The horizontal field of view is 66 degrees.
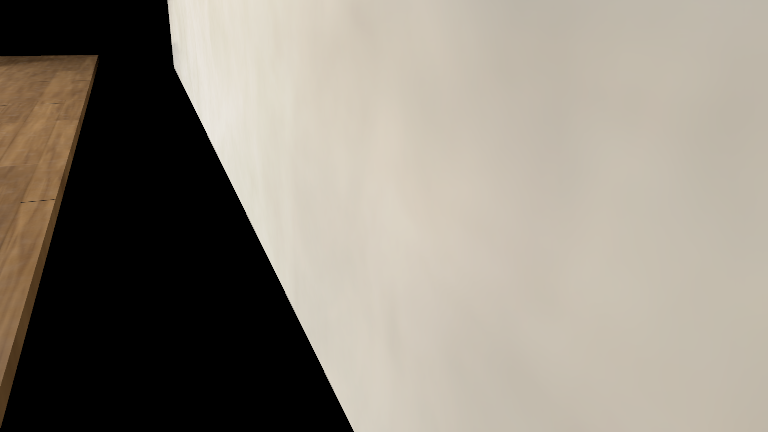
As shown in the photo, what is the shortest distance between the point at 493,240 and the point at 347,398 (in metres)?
0.60

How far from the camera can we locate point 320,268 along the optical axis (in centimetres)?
109.8

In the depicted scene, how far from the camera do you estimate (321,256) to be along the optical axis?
108.1 cm

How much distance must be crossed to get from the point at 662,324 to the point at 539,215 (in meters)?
0.13

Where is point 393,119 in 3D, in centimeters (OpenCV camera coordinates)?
(1.1, -11.3, 69.9)

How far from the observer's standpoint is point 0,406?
1.08m

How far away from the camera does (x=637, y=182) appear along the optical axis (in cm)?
36.0

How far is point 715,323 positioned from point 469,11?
1.060 feet

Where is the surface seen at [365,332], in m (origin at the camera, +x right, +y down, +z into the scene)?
(-0.028, 0.174, 0.890)

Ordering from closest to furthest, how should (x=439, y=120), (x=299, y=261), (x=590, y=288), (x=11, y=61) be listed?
1. (x=590, y=288)
2. (x=439, y=120)
3. (x=299, y=261)
4. (x=11, y=61)

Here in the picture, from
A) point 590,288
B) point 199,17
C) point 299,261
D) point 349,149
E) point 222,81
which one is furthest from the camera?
point 199,17

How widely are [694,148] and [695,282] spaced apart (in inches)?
2.90

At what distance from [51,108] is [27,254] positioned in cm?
194.1

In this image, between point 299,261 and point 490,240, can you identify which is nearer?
point 490,240

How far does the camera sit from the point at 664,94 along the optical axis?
0.33 meters

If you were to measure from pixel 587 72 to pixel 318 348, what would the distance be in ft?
2.99

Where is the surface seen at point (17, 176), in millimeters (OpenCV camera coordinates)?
(-1333, -144, 2167)

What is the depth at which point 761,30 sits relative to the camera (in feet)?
0.91

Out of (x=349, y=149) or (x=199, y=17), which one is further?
(x=199, y=17)

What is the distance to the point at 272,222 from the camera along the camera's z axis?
4.906 feet

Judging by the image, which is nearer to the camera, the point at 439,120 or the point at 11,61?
the point at 439,120

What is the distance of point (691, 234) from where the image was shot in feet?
1.07

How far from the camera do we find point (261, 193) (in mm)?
1598
